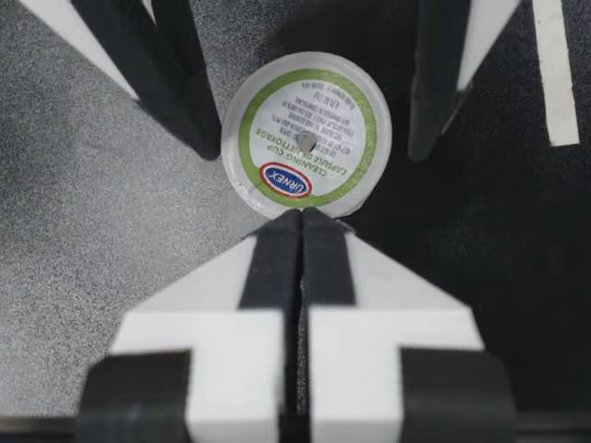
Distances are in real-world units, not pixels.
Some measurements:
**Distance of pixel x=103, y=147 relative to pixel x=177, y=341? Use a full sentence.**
The direct distance between pixel x=177, y=341 and pixel x=103, y=147 works out to 17.9 centimetres.

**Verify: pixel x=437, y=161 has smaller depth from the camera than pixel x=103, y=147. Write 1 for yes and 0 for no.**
1

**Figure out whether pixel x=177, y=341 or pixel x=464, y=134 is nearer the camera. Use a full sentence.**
Comparing pixel x=464, y=134 and pixel x=177, y=341, the smaller distance from the camera belongs to pixel x=177, y=341.

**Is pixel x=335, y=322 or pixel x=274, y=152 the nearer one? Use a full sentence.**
Of pixel x=335, y=322 and pixel x=274, y=152, the camera is closer to pixel x=335, y=322.

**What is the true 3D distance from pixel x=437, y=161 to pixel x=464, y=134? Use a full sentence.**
A string stretched from pixel x=437, y=161 to pixel x=464, y=134 would measure 1.2 centimetres.

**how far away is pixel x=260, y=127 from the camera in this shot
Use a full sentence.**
The photo places pixel x=260, y=127 at a depth of 16.2 centimetres.

